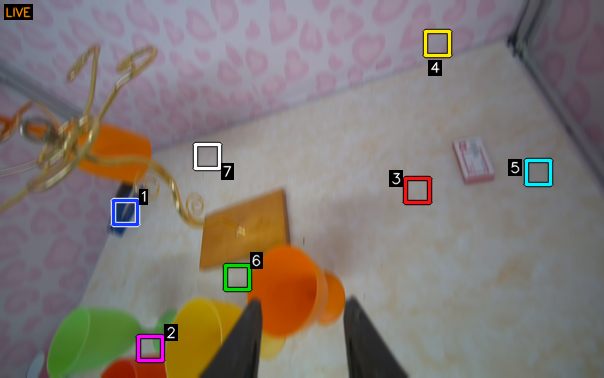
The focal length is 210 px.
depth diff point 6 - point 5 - 4.9 inches
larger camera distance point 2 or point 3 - point 2
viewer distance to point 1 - 26.1 inches
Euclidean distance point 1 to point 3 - 32.1 inches
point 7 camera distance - 25.7 inches
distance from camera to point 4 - 18.6 inches
